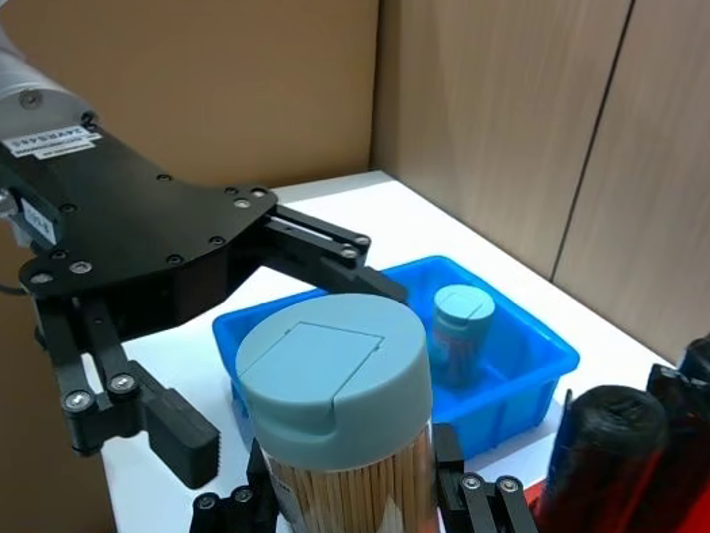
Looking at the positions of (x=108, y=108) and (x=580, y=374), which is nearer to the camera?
(x=580, y=374)

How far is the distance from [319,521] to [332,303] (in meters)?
0.053

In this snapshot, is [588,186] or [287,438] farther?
[588,186]

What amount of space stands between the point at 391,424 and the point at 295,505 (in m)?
0.034

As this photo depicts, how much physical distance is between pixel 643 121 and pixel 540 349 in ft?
0.780

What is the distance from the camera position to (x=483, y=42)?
25.09 inches

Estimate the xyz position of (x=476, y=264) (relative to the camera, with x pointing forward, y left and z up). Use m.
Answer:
(0.661, -0.150, 0.002)

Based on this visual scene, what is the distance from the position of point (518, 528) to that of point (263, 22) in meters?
0.713

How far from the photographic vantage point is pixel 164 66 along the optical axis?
2.198ft

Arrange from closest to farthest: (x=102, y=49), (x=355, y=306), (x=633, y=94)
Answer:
(x=355, y=306)
(x=633, y=94)
(x=102, y=49)

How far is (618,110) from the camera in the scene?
512 mm

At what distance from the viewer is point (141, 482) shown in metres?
0.373

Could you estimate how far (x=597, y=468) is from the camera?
0.229 metres

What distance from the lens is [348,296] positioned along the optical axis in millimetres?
142

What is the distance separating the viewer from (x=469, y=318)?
0.420 meters

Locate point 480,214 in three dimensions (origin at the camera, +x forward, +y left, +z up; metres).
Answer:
(0.713, -0.166, 0.069)

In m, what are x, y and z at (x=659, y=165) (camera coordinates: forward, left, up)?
(0.490, -0.276, 0.091)

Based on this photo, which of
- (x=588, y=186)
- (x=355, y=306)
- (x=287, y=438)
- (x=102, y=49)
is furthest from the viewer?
(x=102, y=49)

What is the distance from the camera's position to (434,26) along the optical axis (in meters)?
0.701

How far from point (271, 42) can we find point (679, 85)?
19.40 inches

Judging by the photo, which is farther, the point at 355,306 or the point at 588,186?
the point at 588,186

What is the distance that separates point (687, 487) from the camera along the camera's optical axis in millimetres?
304

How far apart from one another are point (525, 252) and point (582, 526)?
44.5 cm
